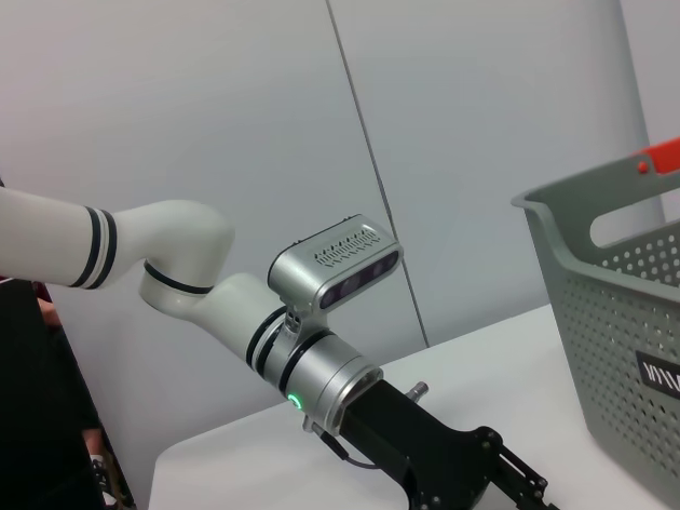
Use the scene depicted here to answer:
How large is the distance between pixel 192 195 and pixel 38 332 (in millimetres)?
219

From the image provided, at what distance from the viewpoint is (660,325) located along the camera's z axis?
0.338 m

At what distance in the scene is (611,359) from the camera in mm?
408

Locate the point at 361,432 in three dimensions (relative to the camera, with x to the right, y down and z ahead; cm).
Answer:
(1.4, 11.9, 43.9)

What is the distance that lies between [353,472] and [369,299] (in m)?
0.286

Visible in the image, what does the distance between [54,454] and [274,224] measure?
13.62 inches

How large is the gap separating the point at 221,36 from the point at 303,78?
101 mm

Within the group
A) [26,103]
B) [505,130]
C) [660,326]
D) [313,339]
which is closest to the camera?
[660,326]

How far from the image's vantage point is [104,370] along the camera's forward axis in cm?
76.5

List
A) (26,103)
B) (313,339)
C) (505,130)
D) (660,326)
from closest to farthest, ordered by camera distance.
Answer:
(660,326), (313,339), (26,103), (505,130)

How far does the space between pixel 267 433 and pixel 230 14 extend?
0.461 m

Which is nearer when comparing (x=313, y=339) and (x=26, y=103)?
(x=313, y=339)

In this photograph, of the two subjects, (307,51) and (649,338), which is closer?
(649,338)

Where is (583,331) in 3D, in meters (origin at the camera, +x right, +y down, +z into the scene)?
(0.162, 0.051, 0.437)

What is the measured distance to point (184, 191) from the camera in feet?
2.487

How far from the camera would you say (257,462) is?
0.642m

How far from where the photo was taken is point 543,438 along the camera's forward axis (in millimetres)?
526

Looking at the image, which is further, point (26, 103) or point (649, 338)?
point (26, 103)

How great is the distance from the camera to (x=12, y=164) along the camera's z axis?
0.720 metres

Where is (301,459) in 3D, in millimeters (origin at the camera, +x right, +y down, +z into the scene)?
(-36, 193, 617)

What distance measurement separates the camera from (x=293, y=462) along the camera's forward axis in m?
0.618

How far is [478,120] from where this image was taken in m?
0.809

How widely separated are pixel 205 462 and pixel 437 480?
0.348 metres
